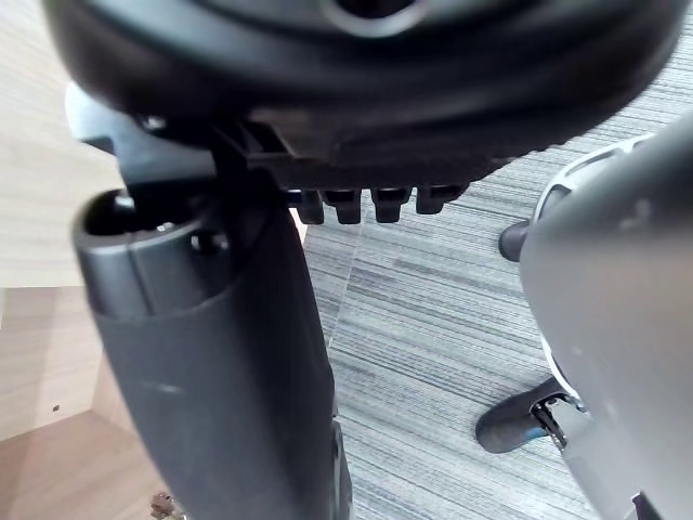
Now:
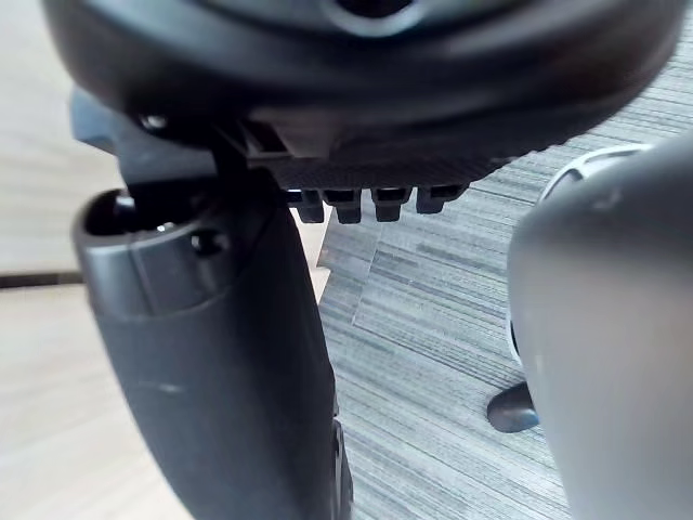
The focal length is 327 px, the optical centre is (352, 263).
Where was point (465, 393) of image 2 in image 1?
[451, 414]
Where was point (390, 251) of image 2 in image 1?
[366, 268]
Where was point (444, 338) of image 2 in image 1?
[427, 356]
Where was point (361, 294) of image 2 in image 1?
[337, 313]
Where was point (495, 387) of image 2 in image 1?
[482, 404]
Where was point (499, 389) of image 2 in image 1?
[487, 406]
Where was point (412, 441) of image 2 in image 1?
[398, 472]
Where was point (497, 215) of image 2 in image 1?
[472, 227]
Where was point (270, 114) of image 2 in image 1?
on the gripper
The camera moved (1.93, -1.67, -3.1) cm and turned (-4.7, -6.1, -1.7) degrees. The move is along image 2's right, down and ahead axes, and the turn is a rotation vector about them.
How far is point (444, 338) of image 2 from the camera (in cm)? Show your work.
In image 1: (427, 356)
Lens distortion: small
Corrected for the turn = (427, 356) rotated by (4.7, 6.1, 1.7) degrees = (460, 333)
Shift in x = 460 - 444 = 16 px
Pixels from centre = 460 - 352 = 108 px
Depth = (focal length * move right - pixels from centre * move ahead) / shift = (327 * 1.93 - 108 * (-3.1)) / 16 = (631.11 - (-334.8)) / 16 = 965.91 / 16 = 60.4 cm
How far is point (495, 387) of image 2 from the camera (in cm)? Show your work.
In image 1: (482, 404)
Lens distortion: small
Corrected for the turn = (482, 404) rotated by (4.7, 6.1, 1.7) degrees = (515, 383)
Shift in x = 515 - 495 = 20 px
Pixels from centre = 515 - 352 = 163 px
Depth = (focal length * move right - pixels from centre * move ahead) / shift = (327 * 1.93 - 163 * (-3.1)) / 20 = (631.11 - (-505.3)) / 20 = 1136.41 / 20 = 56.8 cm
